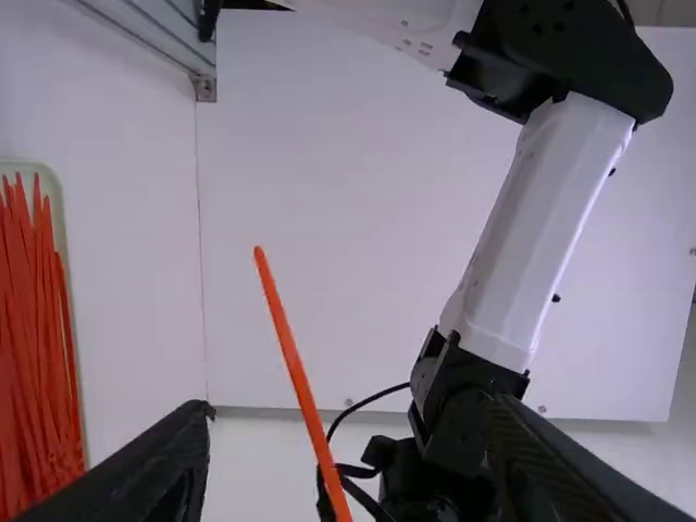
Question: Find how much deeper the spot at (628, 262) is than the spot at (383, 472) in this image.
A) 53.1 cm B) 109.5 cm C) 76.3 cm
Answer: A

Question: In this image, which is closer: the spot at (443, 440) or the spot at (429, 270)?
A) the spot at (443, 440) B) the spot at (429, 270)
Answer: A

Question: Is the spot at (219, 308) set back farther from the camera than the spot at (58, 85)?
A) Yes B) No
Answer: A

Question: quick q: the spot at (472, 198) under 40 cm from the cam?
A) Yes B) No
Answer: B

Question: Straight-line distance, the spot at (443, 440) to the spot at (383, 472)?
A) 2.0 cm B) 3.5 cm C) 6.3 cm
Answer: C

